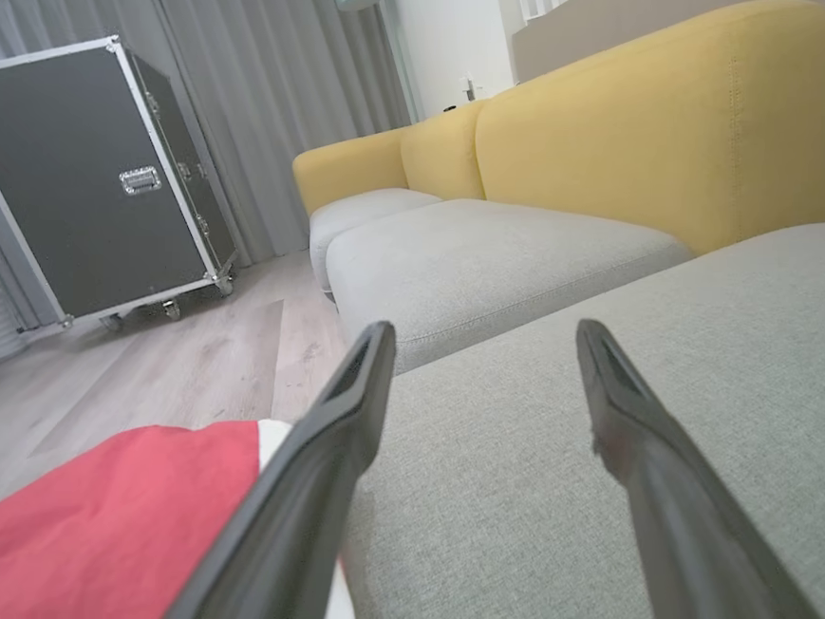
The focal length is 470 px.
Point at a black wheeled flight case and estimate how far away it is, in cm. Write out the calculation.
Position in the image: (84, 182)
Edge pixels: (43, 51), (145, 307)
Size in the image = sqrt((145 - 43)**2 + (307 - 51)**2) = 276 px
Physical size ~ 117.4 cm
Distance from the camera = focal length * physical size / size in the image = 470 * 117.4 / 276 = 199.9 cm
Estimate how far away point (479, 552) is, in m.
0.23
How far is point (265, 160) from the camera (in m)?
3.25
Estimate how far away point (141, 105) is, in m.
2.05
